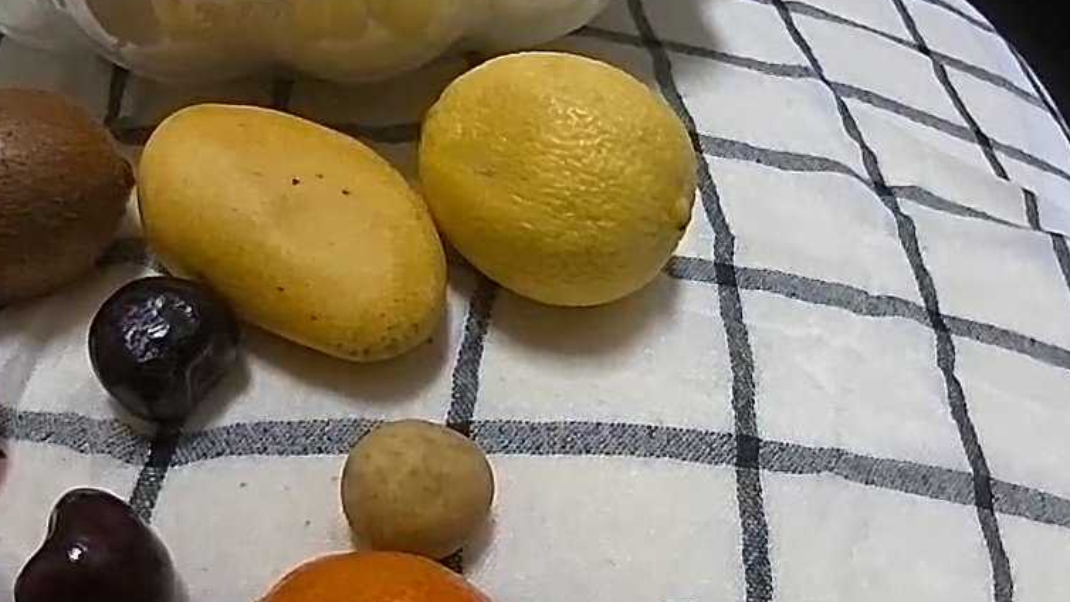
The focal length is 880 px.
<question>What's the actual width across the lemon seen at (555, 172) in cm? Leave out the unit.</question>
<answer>5.9</answer>
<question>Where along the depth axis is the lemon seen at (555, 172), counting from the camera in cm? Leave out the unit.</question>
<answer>16.3</answer>
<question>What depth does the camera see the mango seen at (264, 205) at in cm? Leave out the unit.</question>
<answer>17.2</answer>
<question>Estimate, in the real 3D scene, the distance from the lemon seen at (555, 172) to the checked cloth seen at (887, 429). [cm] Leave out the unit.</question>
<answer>9.8</answer>
